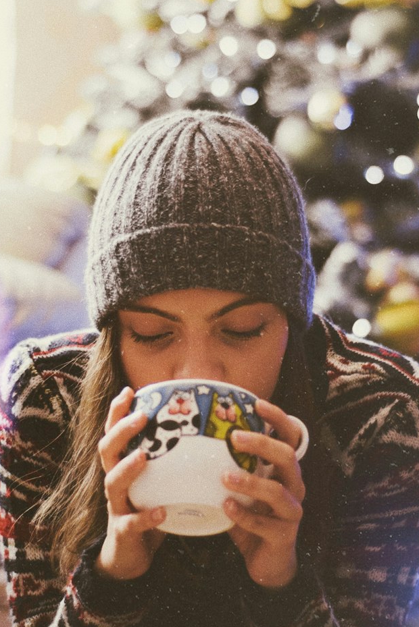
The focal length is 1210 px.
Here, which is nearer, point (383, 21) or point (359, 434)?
point (359, 434)

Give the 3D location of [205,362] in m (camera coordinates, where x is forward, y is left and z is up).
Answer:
(0.98, 0.00, -0.04)

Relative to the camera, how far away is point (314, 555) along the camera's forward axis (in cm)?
113

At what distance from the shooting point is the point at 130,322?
3.51 feet

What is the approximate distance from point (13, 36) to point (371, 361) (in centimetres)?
262

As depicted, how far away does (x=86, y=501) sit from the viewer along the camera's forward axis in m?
1.08

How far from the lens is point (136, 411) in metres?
0.86

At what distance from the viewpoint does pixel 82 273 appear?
7.83 ft

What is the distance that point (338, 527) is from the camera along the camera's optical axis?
3.73 feet

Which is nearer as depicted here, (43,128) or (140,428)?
(140,428)

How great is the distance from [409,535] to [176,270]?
1.12ft

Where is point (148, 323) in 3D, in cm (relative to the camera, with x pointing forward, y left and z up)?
(105, 5, -1)

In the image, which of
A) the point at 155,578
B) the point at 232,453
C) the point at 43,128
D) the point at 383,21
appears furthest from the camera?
the point at 43,128

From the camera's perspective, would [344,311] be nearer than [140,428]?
No

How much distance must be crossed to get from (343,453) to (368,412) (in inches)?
1.9

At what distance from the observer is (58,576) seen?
116 cm

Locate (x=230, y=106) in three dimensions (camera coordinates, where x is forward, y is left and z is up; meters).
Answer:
(2.53, -0.04, 0.43)

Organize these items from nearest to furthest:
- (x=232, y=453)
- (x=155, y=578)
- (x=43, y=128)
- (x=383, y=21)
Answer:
(x=232, y=453), (x=155, y=578), (x=383, y=21), (x=43, y=128)

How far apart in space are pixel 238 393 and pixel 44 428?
1.22 ft

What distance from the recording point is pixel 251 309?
1.05 meters

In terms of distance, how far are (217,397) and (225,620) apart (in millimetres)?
348

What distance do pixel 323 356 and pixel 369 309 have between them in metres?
1.19

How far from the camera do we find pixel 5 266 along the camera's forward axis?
203 cm
